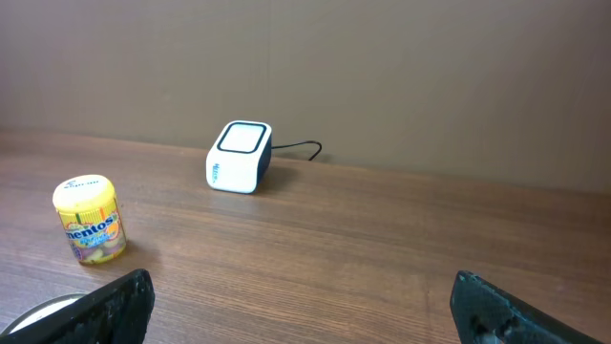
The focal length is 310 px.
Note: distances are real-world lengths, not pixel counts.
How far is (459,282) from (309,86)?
0.552m

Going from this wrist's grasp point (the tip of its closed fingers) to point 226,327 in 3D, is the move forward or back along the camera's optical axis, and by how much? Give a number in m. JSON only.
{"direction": "forward", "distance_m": 0.195}

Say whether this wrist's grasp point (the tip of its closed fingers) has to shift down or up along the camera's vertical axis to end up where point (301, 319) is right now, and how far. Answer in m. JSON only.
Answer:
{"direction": "down", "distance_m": 0.110}

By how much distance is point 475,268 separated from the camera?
37.2cm

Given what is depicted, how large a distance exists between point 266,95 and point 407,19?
0.291m

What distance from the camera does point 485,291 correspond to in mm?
78

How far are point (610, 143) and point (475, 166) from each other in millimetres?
211

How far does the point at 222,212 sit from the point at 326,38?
35.8cm

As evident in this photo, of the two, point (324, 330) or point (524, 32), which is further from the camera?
point (524, 32)

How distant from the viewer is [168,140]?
2.382 feet

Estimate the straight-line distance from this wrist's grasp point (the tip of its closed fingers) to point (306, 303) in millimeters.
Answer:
246

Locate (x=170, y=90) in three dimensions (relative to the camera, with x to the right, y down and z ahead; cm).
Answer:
(-28.8, -17.5, 67.1)

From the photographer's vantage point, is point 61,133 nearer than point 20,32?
No

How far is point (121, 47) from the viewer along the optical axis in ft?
2.138

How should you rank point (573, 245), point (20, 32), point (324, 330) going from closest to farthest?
point (324, 330) → point (573, 245) → point (20, 32)

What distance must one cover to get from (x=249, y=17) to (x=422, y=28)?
310 millimetres

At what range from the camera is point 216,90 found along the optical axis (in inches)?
25.58

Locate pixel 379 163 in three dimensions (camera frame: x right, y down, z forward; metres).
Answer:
(0.158, -0.014, 0.638)

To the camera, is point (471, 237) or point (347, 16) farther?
point (347, 16)

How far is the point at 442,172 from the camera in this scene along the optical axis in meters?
0.618

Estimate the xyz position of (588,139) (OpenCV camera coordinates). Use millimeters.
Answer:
(500, -54, 536)

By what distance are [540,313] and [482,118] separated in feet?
1.900

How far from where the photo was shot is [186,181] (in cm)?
55.2

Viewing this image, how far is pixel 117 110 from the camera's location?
0.719 metres

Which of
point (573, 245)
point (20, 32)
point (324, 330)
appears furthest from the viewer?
point (20, 32)

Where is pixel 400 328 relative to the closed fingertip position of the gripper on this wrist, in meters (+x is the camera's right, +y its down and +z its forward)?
(0.094, 0.116, 0.201)

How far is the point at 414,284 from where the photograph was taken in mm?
347
